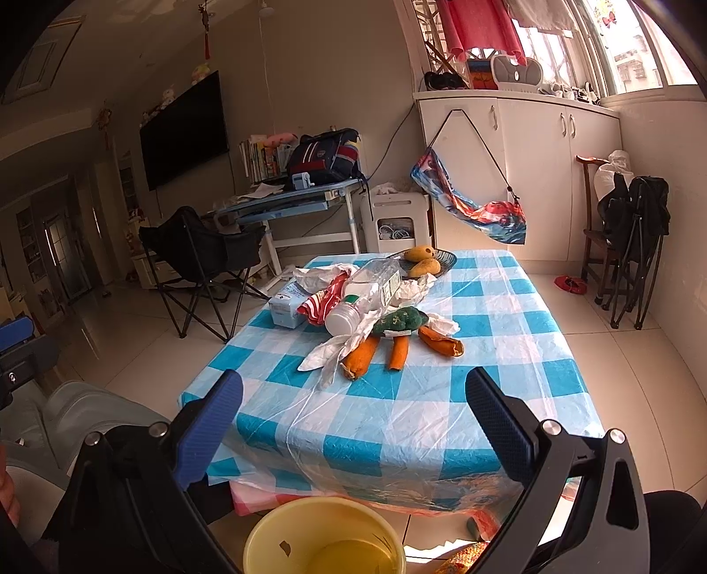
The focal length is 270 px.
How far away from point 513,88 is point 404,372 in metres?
1.71

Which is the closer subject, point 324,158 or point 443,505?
point 443,505

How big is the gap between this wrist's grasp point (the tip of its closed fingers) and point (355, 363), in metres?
0.17

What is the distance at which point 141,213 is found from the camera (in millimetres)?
2253

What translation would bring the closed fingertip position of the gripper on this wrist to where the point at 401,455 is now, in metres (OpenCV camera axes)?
(0.040, 0.100, 0.074)

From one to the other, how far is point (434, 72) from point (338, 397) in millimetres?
1794

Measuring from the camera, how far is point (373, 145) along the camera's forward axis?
55.84 inches

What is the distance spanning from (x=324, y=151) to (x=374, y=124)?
1.556 feet

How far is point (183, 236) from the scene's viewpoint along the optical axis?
37.56 inches

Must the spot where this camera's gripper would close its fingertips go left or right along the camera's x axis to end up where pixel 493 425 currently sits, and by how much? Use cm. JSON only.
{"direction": "right", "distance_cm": 4.8}

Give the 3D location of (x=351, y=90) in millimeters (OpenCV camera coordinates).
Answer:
(-15, -1222, 1275)

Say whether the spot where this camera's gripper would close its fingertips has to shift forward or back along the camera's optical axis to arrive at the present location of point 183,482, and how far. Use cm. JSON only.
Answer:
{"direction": "back", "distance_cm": 7.8}

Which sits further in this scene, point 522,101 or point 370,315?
point 522,101

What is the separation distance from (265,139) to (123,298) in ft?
8.13

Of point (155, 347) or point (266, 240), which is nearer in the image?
point (155, 347)

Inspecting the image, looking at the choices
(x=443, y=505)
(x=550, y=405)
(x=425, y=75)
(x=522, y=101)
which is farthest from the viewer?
(x=425, y=75)

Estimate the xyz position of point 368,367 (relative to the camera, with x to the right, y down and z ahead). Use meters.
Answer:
(0.018, 0.083, 0.313)

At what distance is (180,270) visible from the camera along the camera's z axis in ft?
3.66

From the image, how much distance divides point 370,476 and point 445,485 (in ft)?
0.25

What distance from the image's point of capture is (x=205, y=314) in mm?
1491

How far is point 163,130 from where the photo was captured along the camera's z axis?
5.329ft

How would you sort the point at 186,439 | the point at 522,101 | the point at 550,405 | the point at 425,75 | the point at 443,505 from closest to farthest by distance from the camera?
the point at 186,439 → the point at 550,405 → the point at 443,505 → the point at 522,101 → the point at 425,75

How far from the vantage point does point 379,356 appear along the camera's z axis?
1.071 ft

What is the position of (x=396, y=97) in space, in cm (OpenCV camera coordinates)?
(24.3, -113.6, 123.6)

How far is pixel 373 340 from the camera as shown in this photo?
335 mm

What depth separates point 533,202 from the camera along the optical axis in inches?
43.26

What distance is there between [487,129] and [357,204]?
82.0 centimetres
